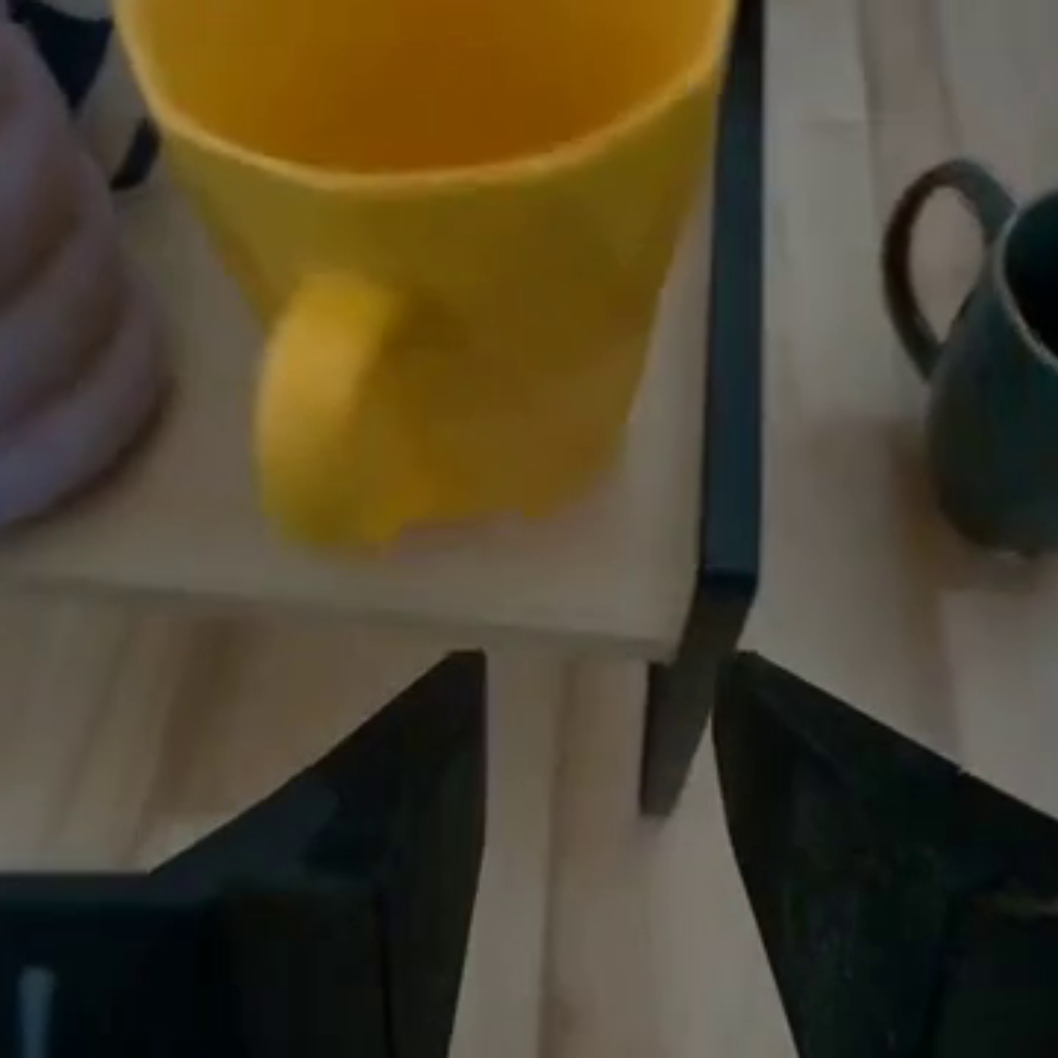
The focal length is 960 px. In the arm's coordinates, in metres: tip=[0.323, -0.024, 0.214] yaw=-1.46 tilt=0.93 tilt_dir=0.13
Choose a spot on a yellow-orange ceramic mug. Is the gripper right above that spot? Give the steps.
Yellow-orange ceramic mug: pixel (442, 336)
Where the gripper would land: (584, 990)
Error right in the image ≈ -0.023 m
Error up in the image ≈ 0.058 m
Image right, in the arm's axes = (cos(yaw), sin(yaw)) = (cos(-1.46), sin(-1.46)) = (0.111, -0.994)
Image up, in the arm's axes = (-sin(yaw), cos(yaw)) = (0.994, 0.111)
Move = error right × image right + error up × image up = -0.023 × (0.111, -0.994) + 0.058 × (0.994, 0.111) = (0.055, 0.029) m
Goal = tip + move = (0.323, -0.024) + (0.055, 0.029) = (0.378, 0.005) m
Distance to move = √(0.055² + 0.029²) = 0.062 m
Lined up (within 0.02 m)? 0.062 ≥ 0.02, so no
